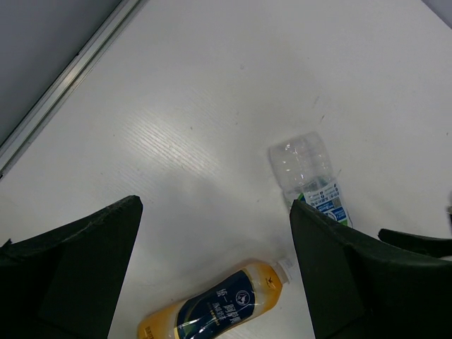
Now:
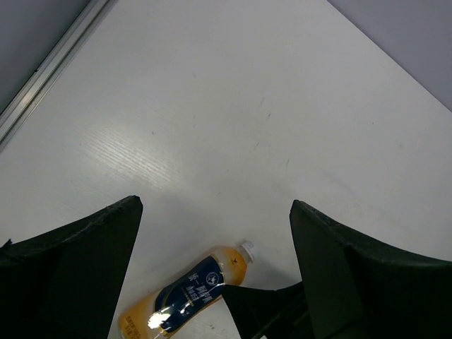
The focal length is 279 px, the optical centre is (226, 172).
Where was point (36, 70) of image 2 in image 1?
[77, 54]
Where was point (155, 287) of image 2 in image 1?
[179, 295]
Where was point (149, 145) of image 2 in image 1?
[186, 141]
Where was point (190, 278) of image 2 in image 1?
[218, 293]
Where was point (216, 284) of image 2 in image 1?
[246, 304]
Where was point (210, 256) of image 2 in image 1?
[242, 271]
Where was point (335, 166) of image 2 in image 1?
[395, 180]
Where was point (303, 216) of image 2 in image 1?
on the gripper
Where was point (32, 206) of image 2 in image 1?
[61, 196]
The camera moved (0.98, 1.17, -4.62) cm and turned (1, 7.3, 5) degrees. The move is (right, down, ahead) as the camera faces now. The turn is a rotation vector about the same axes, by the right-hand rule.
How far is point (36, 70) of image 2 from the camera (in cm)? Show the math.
In image 1: (77, 54)
Lens distortion: small
With the camera's turn undone = (77, 54) rotated by (-1, -7.3, -5) degrees = (18, 66)
Shift in x = 18 - 36 = -18 px
Pixels from centre = 18 - 226 = -208 px
Depth = (focal length × move right - pixels from centre × move ahead) / shift = (279 × 0.98 - (-208) × (-4.62)) / (-18) = (273.42 - 960.96) / (-18) = -687.54 / (-18) = 38.2 cm
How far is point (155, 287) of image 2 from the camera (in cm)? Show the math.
In image 1: (179, 295)
Lens distortion: small
With the camera's turn undone = (179, 295) rotated by (-1, -7.3, -5) degrees = (153, 310)
Shift in y = 310 - 287 = 23 px
Pixels from centre = 310 - 172 = 138 px
Depth = (focal length × move down - pixels from centre × move ahead) / shift = (279 × 1.17 - 138 × (-4.62)) / 23 = (326.43 - (-637.56)) / 23 = 963.99 / 23 = 41.9 cm
